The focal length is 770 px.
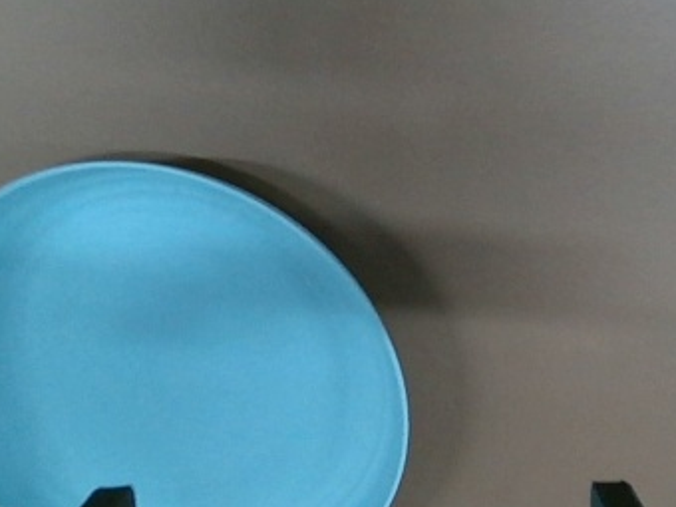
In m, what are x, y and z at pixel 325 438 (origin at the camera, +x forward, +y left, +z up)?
(0.330, 0.005, -0.077)

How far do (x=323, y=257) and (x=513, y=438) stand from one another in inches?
4.29

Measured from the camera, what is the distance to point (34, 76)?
29.8 centimetres

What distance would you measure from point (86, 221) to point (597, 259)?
0.199m

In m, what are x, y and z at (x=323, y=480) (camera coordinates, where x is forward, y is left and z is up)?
(0.337, 0.006, -0.097)

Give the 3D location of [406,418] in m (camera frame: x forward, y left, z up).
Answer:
(0.305, -0.027, -0.065)

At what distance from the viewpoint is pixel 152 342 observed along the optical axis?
0.332 meters

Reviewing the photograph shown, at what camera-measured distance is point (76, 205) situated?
31.3cm

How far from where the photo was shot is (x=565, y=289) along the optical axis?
283 mm

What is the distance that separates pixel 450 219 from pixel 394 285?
0.116 ft

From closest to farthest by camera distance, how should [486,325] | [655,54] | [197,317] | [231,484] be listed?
1. [655,54]
2. [486,325]
3. [197,317]
4. [231,484]

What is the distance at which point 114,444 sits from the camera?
0.357 meters

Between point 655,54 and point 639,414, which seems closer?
point 655,54

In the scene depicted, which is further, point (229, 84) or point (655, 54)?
point (229, 84)

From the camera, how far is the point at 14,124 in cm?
30.8

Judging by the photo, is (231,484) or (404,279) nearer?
(404,279)

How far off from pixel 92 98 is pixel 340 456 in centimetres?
17.5

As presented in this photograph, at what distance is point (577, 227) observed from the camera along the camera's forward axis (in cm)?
27.3

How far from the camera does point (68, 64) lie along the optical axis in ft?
0.962

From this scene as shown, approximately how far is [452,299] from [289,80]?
0.102 m

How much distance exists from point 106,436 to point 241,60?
18.2 cm

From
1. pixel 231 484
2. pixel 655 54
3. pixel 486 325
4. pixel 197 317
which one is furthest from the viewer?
pixel 231 484

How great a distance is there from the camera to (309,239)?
0.283 meters
